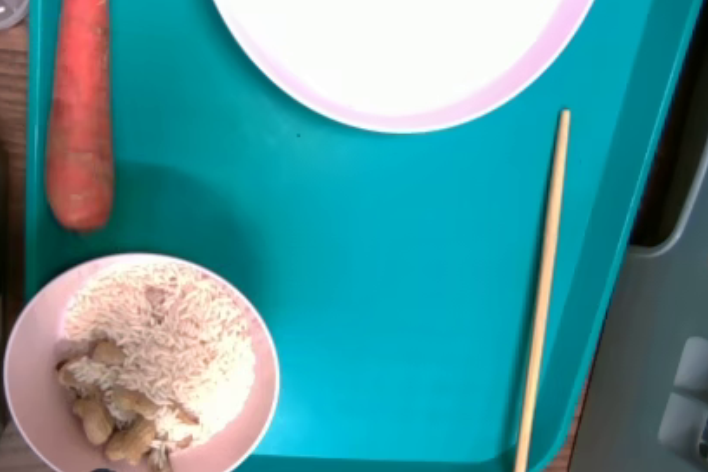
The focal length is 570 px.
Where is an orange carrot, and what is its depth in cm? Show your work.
Pixel: (80, 125)
Edge pixels: (51, 108), (110, 108)
Size in pixels = 110 - 51 = 59 px
True size ~ 2.4 cm
Distance = focal length * true size / size in pixels = 570 * 2.4 / 59 = 23.2 cm
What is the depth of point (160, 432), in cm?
27.7
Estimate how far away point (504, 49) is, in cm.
26.8
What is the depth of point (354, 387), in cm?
31.8
